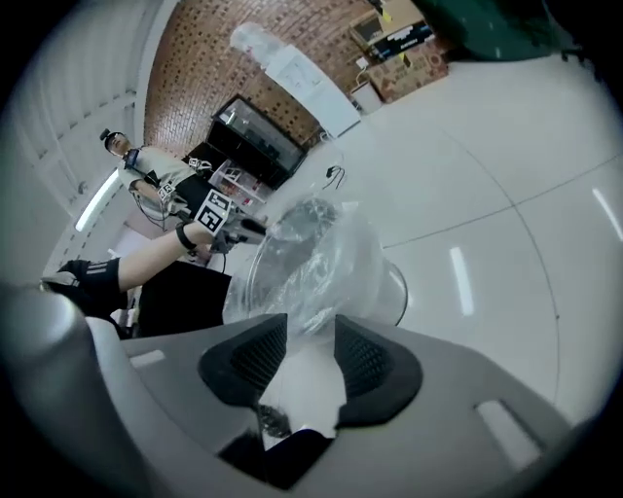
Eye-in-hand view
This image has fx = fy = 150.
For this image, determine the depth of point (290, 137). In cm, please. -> 149.2
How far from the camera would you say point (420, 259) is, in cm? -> 34.2
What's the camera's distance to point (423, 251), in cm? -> 34.2
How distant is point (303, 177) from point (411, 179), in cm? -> 102.8
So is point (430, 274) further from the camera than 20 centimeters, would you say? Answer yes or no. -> Yes.
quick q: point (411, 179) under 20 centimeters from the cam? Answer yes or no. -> No.
